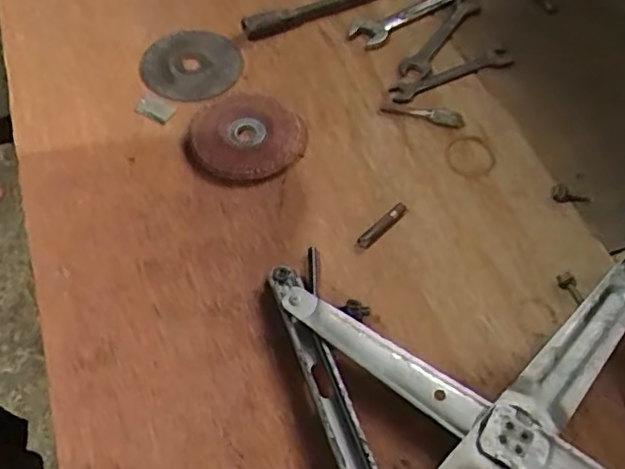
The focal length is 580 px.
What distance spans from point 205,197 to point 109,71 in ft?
0.530

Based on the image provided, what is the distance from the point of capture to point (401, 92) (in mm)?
497

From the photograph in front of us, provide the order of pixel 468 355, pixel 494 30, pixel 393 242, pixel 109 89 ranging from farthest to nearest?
pixel 494 30 > pixel 109 89 > pixel 393 242 > pixel 468 355

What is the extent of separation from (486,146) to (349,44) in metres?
0.157

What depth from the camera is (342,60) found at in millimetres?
514

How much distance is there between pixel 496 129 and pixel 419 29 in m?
0.140

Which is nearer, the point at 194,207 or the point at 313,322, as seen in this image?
the point at 313,322

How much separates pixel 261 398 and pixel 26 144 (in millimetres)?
279

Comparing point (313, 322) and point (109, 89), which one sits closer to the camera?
point (313, 322)

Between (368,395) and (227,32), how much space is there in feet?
1.170

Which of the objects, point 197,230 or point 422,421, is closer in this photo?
point 422,421

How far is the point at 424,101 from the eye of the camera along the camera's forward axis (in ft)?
1.585

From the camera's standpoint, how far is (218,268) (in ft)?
1.309

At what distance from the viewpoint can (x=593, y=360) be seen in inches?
13.57

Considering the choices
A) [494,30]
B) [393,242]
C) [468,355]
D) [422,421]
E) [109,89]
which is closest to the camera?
[422,421]

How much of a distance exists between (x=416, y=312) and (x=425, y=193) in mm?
100

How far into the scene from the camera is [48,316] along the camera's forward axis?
37.9 cm

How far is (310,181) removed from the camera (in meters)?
0.444

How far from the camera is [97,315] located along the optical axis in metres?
0.378

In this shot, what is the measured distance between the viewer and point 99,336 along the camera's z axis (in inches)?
14.56

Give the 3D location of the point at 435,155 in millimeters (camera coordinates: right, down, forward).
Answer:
(97, -62, 459)

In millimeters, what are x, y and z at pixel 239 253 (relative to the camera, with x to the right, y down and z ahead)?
(-51, 13, 407)

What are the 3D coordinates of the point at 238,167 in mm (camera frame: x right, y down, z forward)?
(-56, -51, 443)
